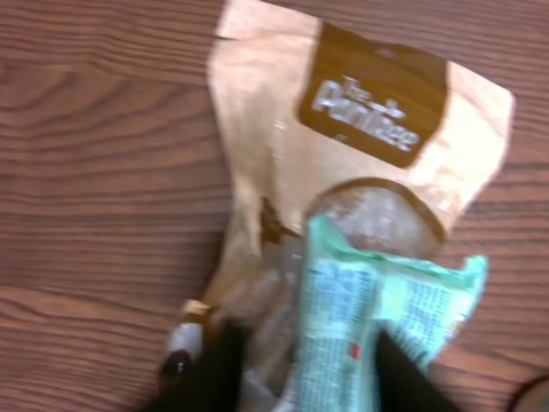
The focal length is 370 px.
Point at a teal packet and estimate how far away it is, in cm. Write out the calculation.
Location: (372, 291)
Edges: (300, 312), (457, 329)
Span in the image = √((457 - 300)² + (329 - 312)²) = 158 px
True span ≈ 6.1 cm
Distance = focal length · true span / span in the image = 370 · 6.1 / 158 = 14.3 cm
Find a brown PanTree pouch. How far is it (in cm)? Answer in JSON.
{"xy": [366, 126], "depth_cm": 17.8}
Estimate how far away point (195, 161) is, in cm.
20.3
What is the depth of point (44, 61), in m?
0.202
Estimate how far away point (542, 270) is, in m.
0.205
